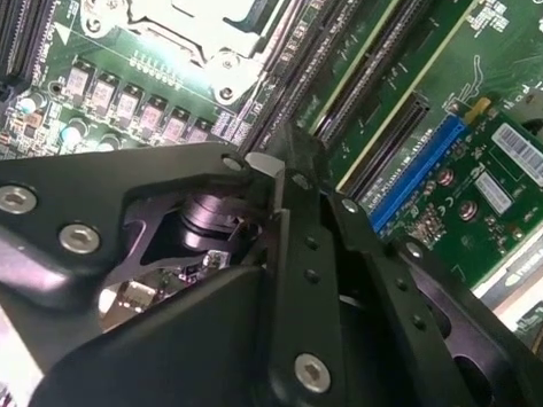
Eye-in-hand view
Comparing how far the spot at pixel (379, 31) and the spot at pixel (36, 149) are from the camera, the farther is the spot at pixel (36, 149).
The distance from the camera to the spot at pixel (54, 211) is 74 millimetres.
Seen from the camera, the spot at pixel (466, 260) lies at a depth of 146 millimetres.
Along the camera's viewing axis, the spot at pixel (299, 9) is 161 millimetres out.
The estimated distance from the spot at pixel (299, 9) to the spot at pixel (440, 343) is 124 millimetres.
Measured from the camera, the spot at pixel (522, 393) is 90 millimetres away.
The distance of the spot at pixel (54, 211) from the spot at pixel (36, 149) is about 142 millimetres.
